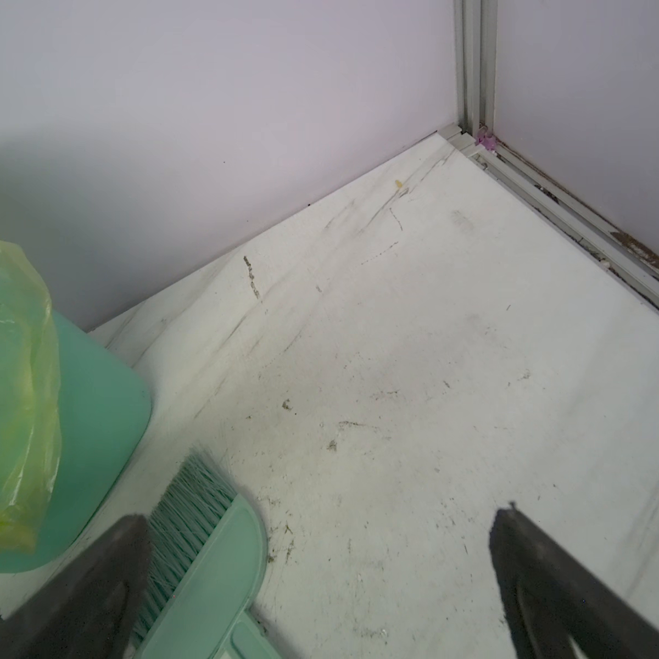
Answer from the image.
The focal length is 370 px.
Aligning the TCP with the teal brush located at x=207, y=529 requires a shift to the left.
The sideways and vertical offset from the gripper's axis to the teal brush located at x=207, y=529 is 8.4cm left and 18.7cm down.
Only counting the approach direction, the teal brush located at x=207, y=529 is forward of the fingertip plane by 13.3cm.
